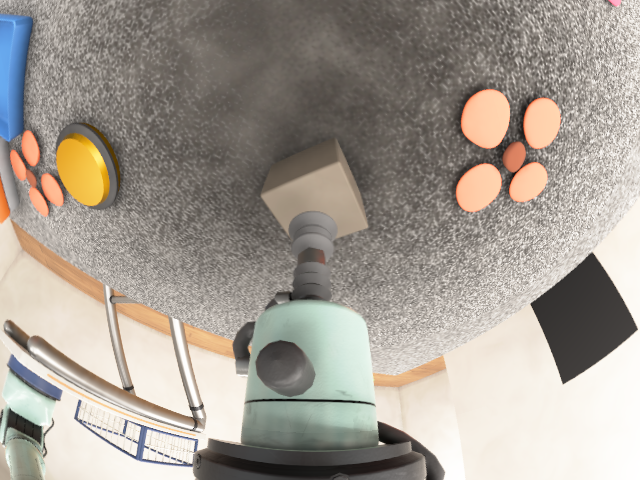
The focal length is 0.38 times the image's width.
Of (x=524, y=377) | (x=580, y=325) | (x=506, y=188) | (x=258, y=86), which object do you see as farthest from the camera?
(x=524, y=377)

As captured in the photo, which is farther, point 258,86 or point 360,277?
point 360,277

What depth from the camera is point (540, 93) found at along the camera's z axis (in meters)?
0.13

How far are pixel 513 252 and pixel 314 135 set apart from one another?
313 millimetres

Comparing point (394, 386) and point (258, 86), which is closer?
point (258, 86)

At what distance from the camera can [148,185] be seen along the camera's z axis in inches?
8.18

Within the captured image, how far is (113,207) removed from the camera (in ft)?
0.73

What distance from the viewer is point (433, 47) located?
0.423 ft

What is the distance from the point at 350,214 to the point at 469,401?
6.558 ft

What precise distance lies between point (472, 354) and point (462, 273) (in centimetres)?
177.1

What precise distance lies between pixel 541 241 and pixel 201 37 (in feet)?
1.53

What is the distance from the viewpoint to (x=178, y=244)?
26.4cm

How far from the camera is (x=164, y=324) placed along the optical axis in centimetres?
204.4

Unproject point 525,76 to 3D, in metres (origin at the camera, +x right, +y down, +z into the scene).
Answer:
(0.181, -0.144, 0.127)

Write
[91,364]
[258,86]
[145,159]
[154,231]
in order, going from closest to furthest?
[258,86] < [145,159] < [154,231] < [91,364]

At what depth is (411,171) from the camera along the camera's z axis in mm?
203

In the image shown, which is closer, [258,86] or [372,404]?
[372,404]

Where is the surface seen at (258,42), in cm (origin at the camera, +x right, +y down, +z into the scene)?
(-4.4, -14.0, 13.1)

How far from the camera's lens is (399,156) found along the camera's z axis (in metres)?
0.19

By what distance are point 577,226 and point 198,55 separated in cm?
53.2

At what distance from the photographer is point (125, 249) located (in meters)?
0.27

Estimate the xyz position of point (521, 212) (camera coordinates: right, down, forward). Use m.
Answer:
(0.246, -0.034, 0.229)

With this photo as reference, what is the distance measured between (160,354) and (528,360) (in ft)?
10.77
